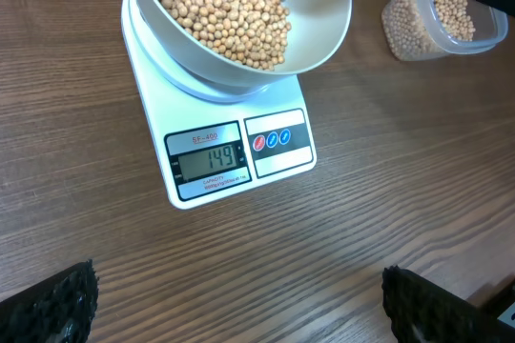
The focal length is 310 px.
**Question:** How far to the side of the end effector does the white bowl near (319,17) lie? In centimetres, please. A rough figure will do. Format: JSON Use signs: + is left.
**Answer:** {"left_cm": -6}

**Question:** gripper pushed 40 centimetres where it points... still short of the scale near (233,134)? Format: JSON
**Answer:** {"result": false}

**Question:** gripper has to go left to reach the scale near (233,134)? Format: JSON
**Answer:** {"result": true}

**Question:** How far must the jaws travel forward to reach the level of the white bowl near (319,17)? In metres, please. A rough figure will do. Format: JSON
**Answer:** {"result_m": 0.22}

